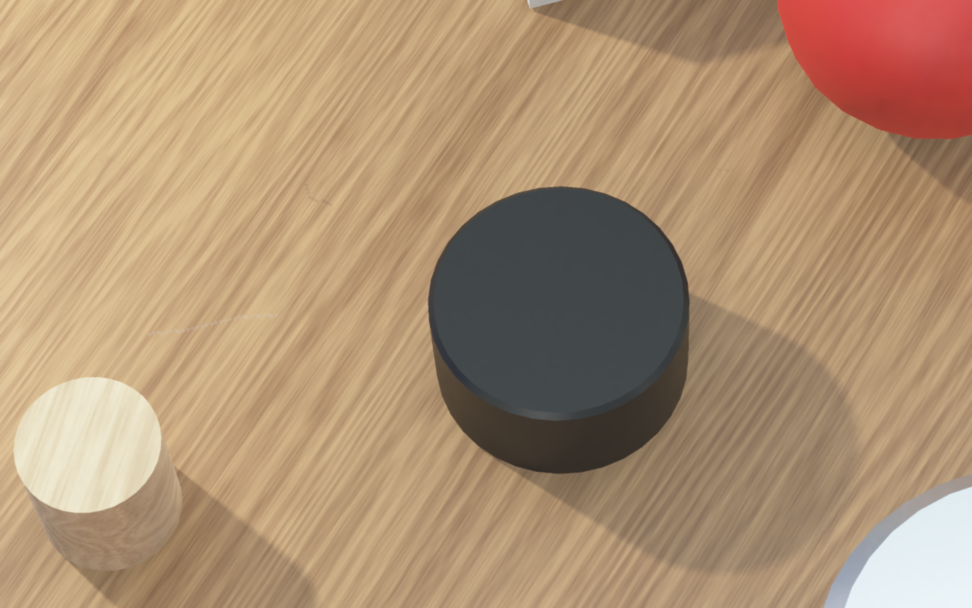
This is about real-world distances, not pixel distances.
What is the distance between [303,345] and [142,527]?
56 millimetres

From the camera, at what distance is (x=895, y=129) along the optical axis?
2.071ft

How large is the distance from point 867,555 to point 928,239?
0.304 ft

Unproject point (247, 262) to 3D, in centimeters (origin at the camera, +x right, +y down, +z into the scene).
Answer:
(-5.0, -0.9, 64.9)

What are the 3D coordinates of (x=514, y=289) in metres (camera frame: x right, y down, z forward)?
(0.006, -0.003, 0.611)

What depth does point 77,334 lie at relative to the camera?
643 millimetres

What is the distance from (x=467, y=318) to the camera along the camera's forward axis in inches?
23.97

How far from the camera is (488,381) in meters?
0.60

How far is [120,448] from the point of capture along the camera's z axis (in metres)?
0.60

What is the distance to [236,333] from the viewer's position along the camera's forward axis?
64.1 cm

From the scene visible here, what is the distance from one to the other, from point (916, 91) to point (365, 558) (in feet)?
0.47

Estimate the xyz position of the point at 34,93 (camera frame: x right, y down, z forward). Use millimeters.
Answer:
(-98, -46, 670)

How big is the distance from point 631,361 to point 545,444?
0.081 feet

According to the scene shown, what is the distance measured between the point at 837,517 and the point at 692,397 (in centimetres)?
3.9

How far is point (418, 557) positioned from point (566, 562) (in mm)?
30

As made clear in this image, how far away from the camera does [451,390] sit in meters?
0.61

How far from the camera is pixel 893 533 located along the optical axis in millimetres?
577

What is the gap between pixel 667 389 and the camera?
61.3 cm
